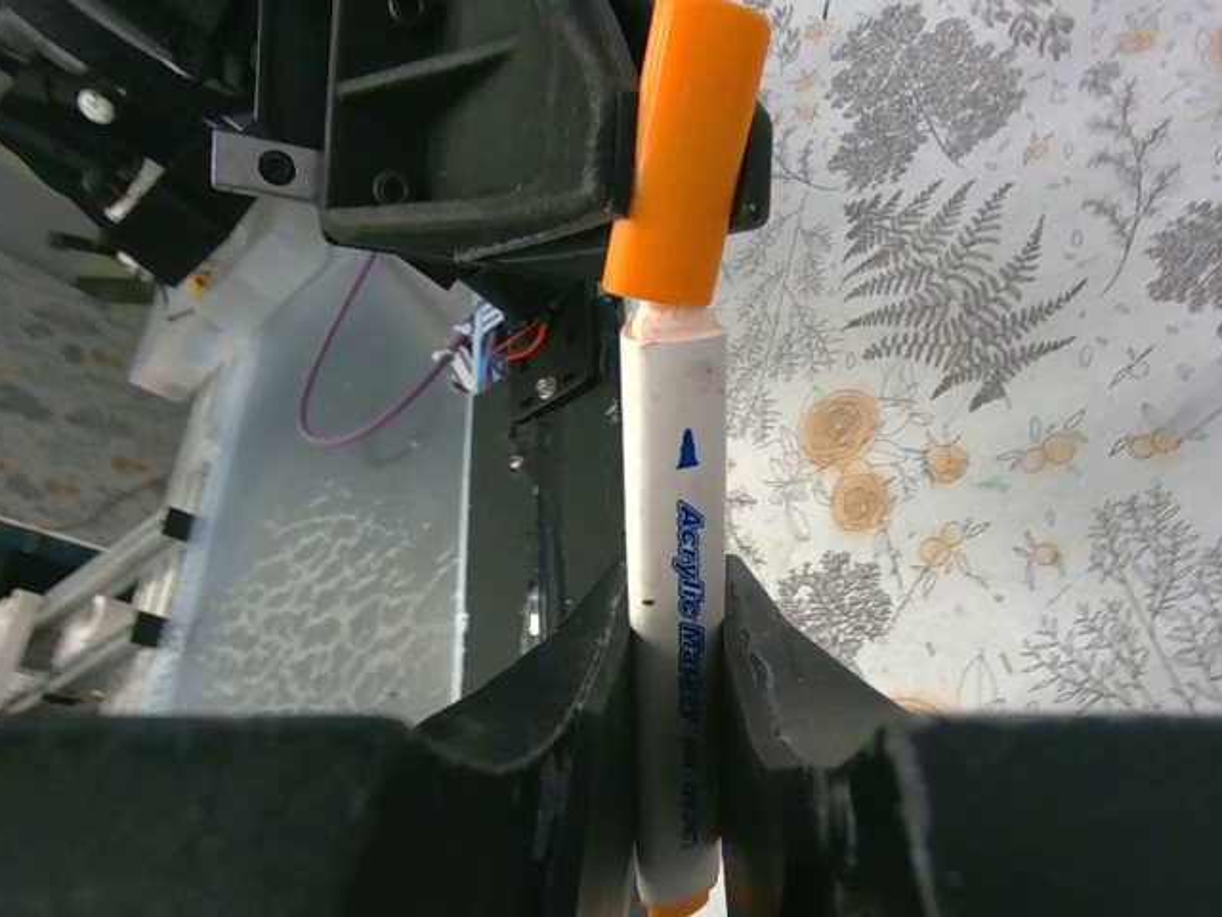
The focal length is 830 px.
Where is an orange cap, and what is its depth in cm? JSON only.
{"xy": [707, 39], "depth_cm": 8.0}
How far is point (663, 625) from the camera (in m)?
0.107
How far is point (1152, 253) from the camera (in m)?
0.328
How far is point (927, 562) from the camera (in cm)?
32.8
